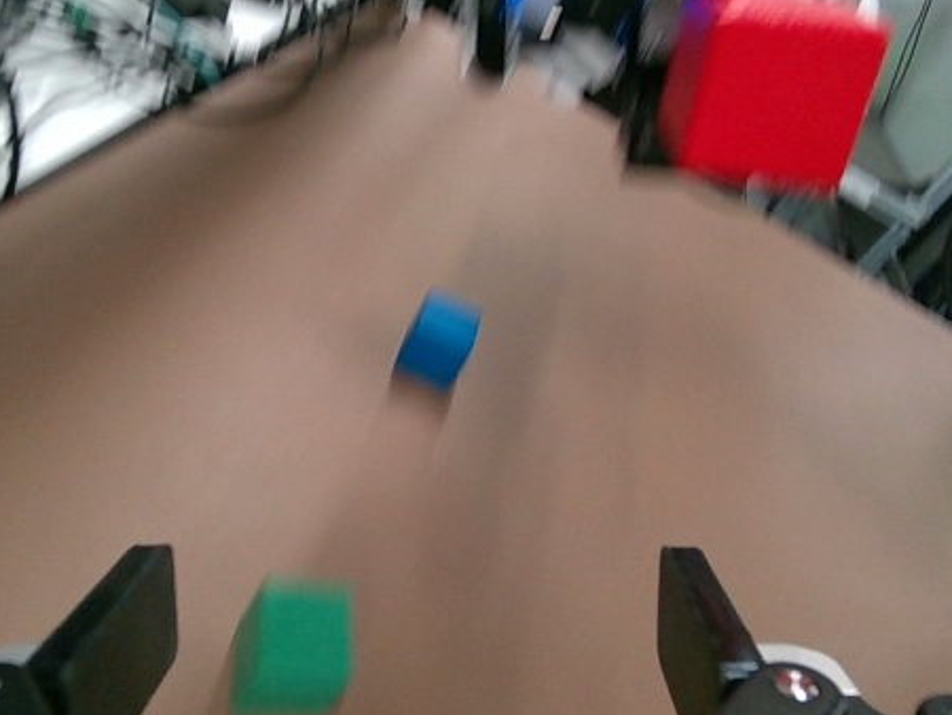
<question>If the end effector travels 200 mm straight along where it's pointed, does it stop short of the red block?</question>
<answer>No</answer>
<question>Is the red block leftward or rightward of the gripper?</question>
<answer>Right</answer>
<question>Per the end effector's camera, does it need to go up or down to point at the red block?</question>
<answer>Up</answer>
